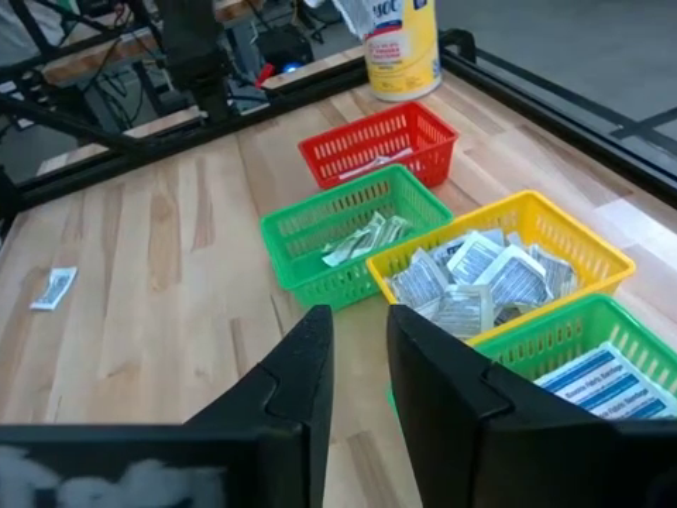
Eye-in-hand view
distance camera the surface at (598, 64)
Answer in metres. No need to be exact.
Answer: 2.22 m
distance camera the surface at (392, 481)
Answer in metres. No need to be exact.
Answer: 0.28 m
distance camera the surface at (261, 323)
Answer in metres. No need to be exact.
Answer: 0.41 m
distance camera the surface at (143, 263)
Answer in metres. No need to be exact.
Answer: 0.52 m
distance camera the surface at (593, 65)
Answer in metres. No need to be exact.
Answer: 2.22 m
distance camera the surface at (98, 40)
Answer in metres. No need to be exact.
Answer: 1.46 m
